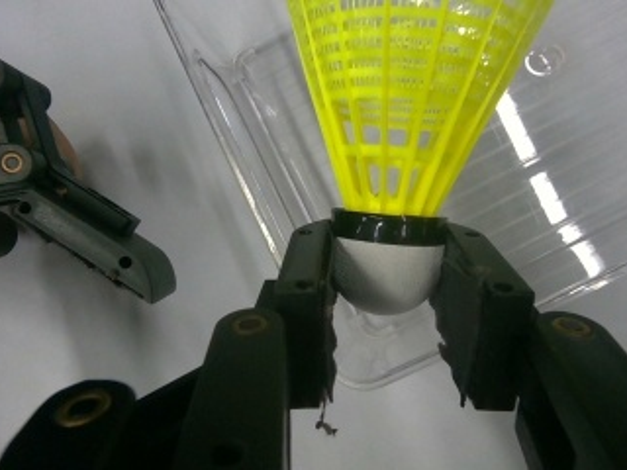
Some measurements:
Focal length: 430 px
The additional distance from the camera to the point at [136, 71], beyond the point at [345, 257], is 0.142m.
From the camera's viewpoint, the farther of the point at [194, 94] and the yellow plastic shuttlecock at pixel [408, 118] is the point at [194, 94].
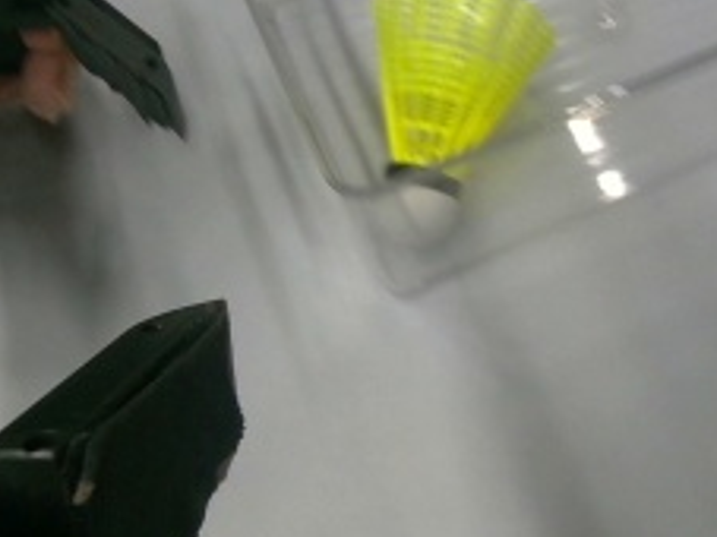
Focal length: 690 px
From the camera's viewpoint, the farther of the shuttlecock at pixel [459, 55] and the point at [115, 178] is the point at [115, 178].
